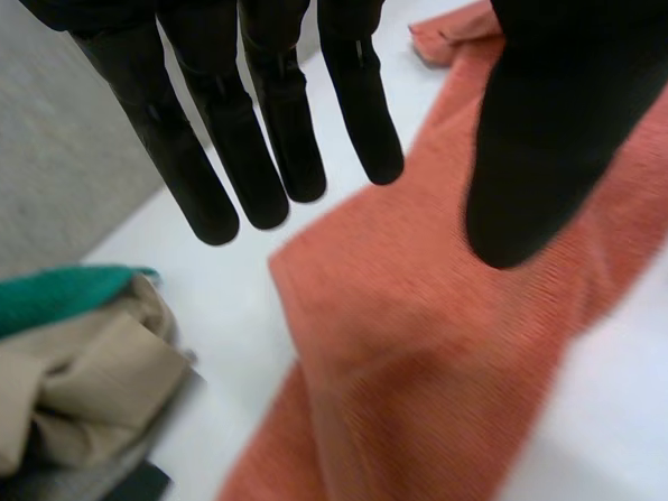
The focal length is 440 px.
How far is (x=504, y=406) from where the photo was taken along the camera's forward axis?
17.5 cm

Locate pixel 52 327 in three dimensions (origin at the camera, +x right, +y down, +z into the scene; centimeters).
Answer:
(-18.8, 5.2, 29.5)

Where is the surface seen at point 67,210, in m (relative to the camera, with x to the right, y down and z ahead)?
(-0.364, -0.055, 0.606)

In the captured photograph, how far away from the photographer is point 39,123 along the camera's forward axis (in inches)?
22.16

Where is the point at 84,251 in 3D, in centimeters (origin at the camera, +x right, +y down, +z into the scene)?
(-35.6, 0.2, 63.2)

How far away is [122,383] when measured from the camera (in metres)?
0.248

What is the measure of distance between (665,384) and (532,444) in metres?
0.053

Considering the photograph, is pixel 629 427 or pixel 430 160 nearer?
pixel 629 427

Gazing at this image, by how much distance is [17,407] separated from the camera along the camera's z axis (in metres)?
0.221

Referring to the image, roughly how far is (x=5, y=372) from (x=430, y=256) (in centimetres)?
24.1

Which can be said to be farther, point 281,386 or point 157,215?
point 157,215

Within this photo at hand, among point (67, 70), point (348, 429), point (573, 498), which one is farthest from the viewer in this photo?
point (67, 70)

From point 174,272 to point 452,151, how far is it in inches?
11.20

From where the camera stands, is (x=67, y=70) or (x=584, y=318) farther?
(x=67, y=70)

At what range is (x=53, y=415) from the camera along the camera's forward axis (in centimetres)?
24.0

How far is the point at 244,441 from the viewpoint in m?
0.242

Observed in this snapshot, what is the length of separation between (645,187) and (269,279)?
0.247 metres

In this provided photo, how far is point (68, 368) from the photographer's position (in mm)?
243

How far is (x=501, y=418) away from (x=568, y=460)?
0.026 metres

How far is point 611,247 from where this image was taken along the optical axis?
0.659 ft

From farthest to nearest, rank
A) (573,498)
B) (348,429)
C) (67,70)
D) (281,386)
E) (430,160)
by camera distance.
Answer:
1. (67,70)
2. (430,160)
3. (281,386)
4. (348,429)
5. (573,498)

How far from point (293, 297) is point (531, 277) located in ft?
0.505

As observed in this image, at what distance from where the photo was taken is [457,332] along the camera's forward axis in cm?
21.1
